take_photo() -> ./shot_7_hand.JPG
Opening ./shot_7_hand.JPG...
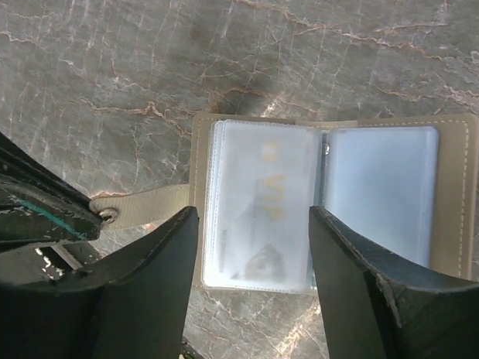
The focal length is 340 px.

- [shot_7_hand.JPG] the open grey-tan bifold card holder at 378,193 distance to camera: 16.5 centimetres
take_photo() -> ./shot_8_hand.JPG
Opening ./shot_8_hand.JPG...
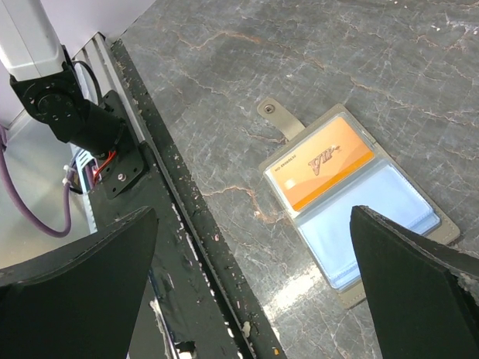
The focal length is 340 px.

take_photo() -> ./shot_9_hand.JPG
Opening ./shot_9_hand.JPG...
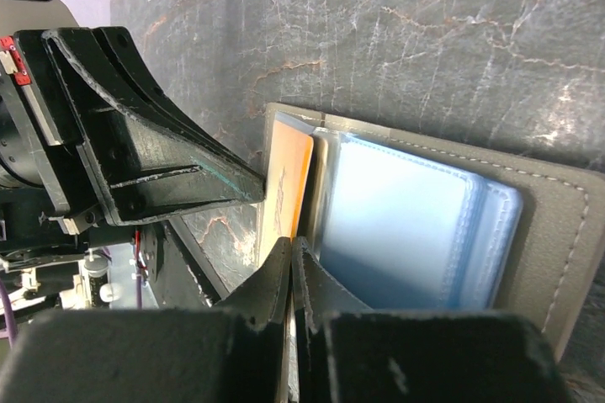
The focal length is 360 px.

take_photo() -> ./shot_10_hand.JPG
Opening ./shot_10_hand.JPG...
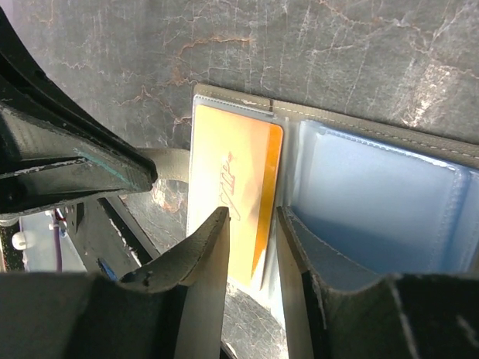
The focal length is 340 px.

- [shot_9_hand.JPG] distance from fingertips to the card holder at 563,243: 9.1 centimetres
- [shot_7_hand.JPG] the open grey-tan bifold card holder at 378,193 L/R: right
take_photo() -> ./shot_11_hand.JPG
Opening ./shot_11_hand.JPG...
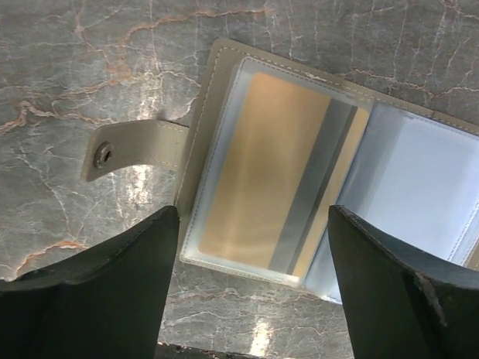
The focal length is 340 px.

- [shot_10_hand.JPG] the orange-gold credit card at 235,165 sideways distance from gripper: 0.9 centimetres left
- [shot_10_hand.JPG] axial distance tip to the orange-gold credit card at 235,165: 2.5 centimetres
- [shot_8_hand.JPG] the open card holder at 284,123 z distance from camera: 34.8 centimetres
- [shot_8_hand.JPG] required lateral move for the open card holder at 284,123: right
